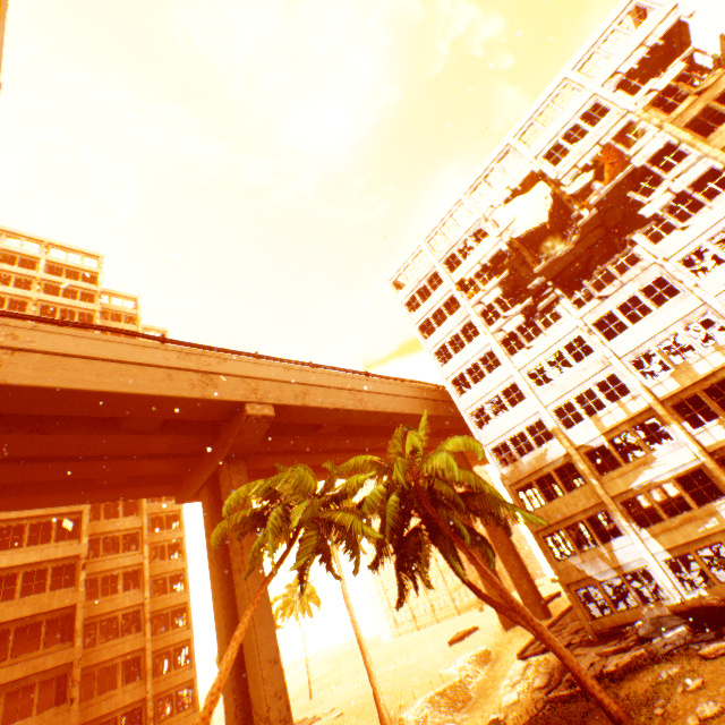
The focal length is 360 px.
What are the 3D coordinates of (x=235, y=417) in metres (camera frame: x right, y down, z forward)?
(-7.12, 3.07, 20.25)

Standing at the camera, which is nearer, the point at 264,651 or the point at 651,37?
the point at 264,651

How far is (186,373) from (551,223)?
3271 cm

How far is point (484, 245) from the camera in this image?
28312 millimetres

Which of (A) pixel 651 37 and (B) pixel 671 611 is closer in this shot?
(B) pixel 671 611

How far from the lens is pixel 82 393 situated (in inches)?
587

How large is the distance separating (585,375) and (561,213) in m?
18.1

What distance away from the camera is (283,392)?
21.5 m

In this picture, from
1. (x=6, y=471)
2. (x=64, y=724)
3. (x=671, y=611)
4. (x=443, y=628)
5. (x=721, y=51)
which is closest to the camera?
(x=671, y=611)

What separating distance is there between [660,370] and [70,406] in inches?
1481

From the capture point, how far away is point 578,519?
21266mm

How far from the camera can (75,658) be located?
21609 millimetres

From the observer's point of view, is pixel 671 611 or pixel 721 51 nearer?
pixel 671 611

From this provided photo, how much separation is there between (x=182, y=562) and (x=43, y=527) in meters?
14.0

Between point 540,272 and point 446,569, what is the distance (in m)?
55.8

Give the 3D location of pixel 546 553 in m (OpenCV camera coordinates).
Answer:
(11.23, 11.64, 22.11)

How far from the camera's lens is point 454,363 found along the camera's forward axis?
94.3 feet

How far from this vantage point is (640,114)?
2172 centimetres

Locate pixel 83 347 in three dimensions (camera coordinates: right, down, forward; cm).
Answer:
(-1194, -65, 1550)

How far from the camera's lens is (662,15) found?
21.7 m

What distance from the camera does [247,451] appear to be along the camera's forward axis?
21.1 metres

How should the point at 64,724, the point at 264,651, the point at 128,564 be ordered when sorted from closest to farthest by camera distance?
the point at 264,651 < the point at 64,724 < the point at 128,564

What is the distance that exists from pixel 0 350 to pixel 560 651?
886 inches
